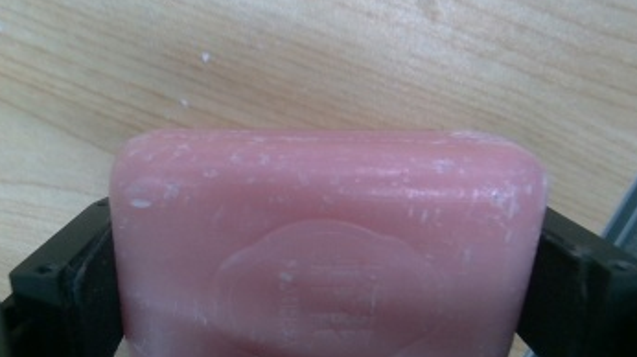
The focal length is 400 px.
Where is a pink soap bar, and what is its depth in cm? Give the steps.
Pixel: (324, 249)
Edge pixels: (118, 264), (531, 264)
Span in the image = 531 - 118 = 413 px
Real span ≈ 7.2 cm
Distance from the camera = focal length × real span / span in the image = 400 × 7.2 / 413 = 7.0 cm
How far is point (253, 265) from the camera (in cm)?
6.7
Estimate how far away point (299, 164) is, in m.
0.063
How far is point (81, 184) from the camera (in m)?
0.089
